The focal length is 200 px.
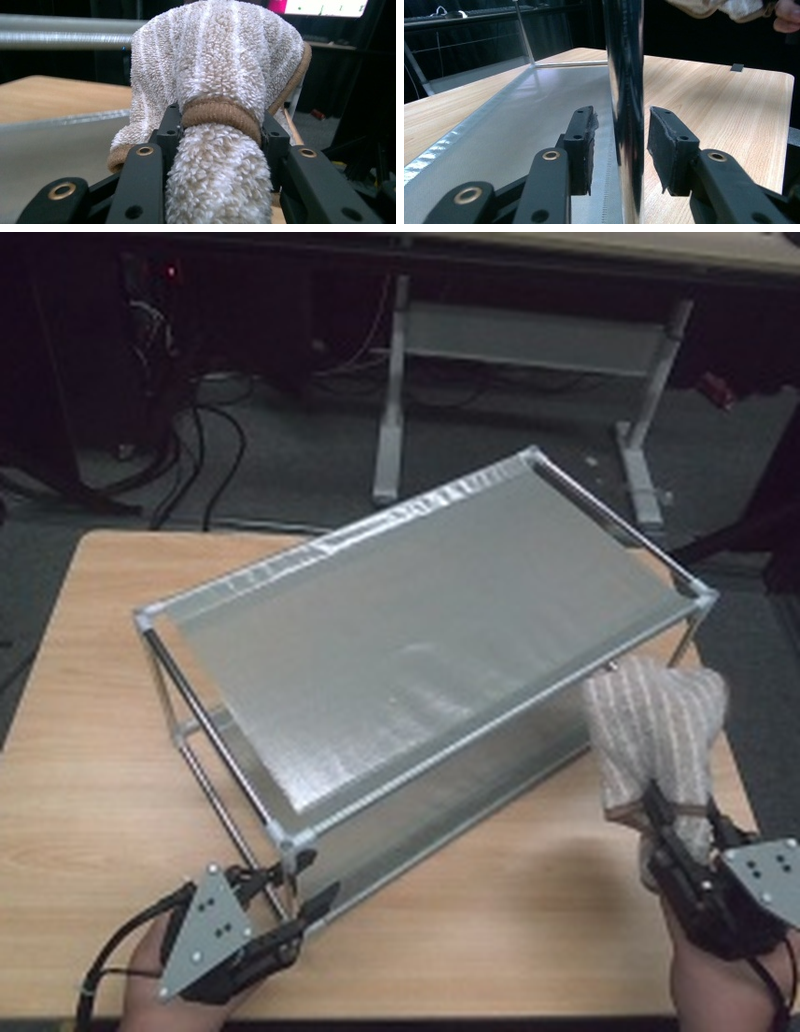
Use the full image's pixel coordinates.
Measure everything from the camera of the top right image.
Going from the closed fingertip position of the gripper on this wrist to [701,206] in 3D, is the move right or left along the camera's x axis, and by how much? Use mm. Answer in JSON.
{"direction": "right", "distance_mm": 24}

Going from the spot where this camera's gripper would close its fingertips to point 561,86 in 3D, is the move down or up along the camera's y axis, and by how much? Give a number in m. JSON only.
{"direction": "up", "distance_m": 0.063}

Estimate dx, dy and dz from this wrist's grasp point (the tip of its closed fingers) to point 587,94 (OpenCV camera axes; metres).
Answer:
(-0.038, -0.041, 0.272)

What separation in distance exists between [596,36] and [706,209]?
1.526m

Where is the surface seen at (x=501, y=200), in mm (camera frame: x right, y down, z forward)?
(-31, 27, 62)

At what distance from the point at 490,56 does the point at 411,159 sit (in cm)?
167.2

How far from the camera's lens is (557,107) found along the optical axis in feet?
1.150

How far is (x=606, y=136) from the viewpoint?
0.883ft

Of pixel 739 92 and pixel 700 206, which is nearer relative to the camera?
pixel 700 206

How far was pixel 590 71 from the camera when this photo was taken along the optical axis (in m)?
0.501

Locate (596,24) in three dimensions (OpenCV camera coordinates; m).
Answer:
(-0.040, -0.626, 1.442)

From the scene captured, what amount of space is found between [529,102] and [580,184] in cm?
32.7

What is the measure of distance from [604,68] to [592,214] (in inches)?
15.33

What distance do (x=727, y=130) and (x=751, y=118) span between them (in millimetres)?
48

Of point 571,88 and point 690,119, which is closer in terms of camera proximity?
point 690,119

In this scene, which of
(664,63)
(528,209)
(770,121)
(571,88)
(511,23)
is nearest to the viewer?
(528,209)

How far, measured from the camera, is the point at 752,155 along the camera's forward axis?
22.1 centimetres

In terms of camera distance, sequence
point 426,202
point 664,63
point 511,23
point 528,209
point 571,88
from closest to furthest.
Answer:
point 528,209 → point 426,202 → point 571,88 → point 664,63 → point 511,23

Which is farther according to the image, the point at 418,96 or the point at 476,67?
the point at 476,67

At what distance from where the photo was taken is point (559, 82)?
0.455m

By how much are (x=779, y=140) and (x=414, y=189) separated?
0.414 m

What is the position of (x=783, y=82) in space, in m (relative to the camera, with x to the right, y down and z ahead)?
(0.329, -0.054, 0.365)

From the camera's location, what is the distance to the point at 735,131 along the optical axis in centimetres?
25.8

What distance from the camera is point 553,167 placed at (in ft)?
0.211

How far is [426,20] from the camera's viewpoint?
1.049 metres

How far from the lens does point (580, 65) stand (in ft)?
1.795

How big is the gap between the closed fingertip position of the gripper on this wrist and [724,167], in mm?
58
